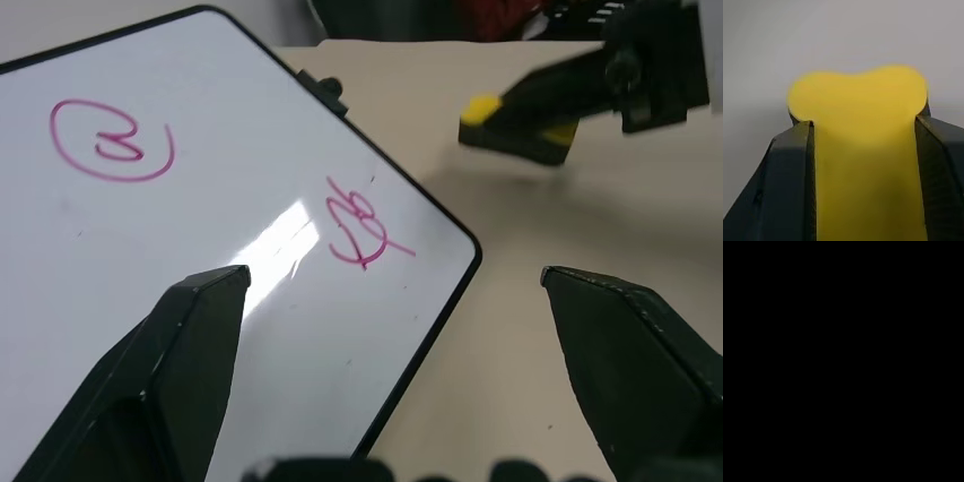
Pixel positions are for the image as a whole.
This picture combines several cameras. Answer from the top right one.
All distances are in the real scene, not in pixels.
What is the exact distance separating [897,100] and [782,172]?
0.043 metres

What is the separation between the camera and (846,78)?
110 millimetres

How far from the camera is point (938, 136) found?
0.281 feet

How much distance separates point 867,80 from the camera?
10.9 cm

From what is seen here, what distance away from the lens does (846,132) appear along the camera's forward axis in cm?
10.1

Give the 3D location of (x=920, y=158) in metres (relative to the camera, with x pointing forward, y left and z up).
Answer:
(0.097, -0.017, -0.008)

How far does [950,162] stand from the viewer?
0.075m

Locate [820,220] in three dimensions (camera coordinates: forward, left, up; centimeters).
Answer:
(9.2, 0.5, -2.1)

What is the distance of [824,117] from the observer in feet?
0.336

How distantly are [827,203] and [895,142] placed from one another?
0.82 inches

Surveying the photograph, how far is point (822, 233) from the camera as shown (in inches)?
3.57

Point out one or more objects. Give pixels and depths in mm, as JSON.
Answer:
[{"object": "yellow eraser", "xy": [860, 91], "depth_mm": 107}]

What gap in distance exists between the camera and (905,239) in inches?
3.62
